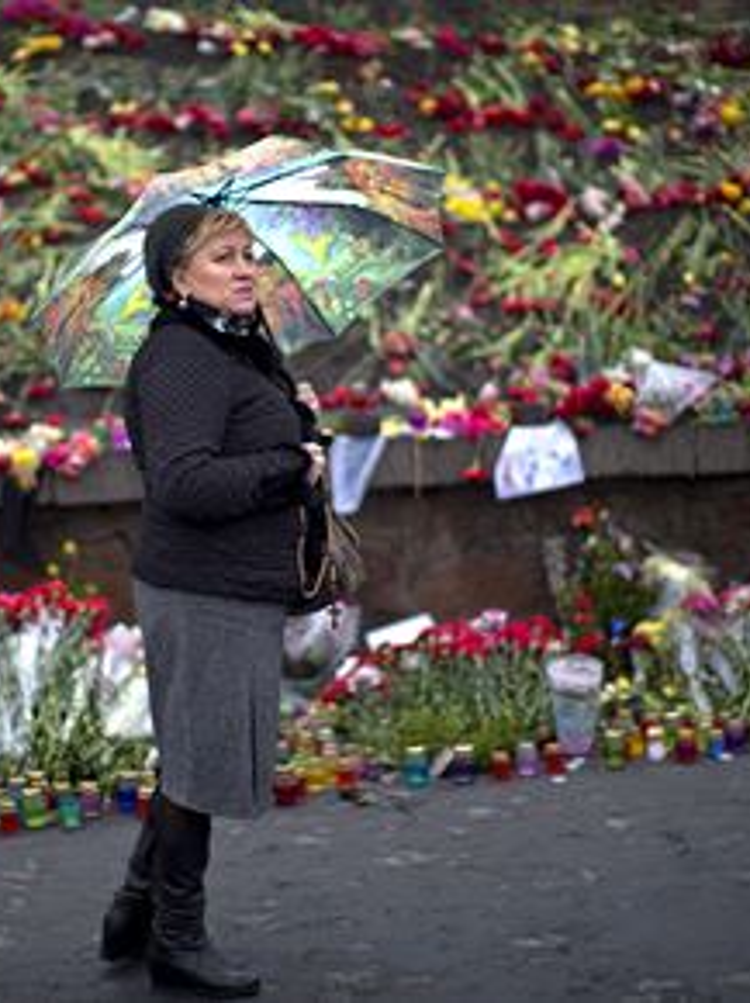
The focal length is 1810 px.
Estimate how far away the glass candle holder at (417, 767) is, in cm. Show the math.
Edges: (416, 746), (416, 788)
True span ≈ 15.1 cm
Apparent span = 788 − 746 = 42 px
Distance from the camera = focal length × true span ÷ apparent span = 1810 × 15.1 ÷ 42 = 650.7 cm
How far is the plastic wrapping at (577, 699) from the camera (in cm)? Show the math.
Edges: (574, 653), (574, 757)
True span ≈ 38.2 cm
Apparent span = 757 − 653 = 104 px
Distance from the camera = focal length × true span ÷ apparent span = 1810 × 38.2 ÷ 104 = 664.8 cm
